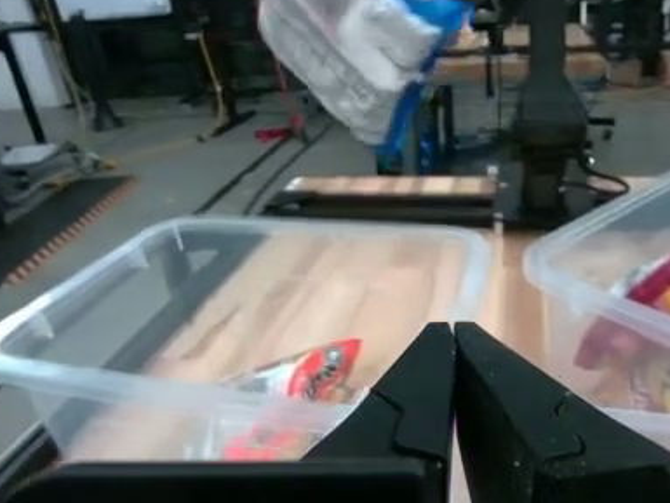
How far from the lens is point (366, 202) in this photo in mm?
829

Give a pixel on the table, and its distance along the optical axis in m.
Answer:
(528, 197), 0.703 m

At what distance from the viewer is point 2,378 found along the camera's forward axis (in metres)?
0.31

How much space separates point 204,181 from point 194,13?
5.435ft

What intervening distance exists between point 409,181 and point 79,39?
185.28 inches

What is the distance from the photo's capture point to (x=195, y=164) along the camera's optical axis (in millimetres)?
4004

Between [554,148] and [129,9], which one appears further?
[129,9]

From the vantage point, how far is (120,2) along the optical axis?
4.85m

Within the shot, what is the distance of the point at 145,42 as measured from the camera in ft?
17.32

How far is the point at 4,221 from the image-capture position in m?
3.49

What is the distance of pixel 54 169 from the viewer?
13.544ft

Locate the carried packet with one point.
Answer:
(348, 11)

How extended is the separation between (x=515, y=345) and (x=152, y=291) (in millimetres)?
317

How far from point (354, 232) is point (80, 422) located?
20.9 cm

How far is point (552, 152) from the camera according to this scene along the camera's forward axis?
0.66 meters

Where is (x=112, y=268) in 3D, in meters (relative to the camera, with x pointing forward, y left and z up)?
(0.404, 0.151, -0.012)

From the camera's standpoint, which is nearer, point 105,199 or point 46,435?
point 46,435

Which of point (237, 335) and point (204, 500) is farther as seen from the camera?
point (237, 335)

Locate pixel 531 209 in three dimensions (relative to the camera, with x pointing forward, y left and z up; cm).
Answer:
(70.1, -25.4, 5.4)
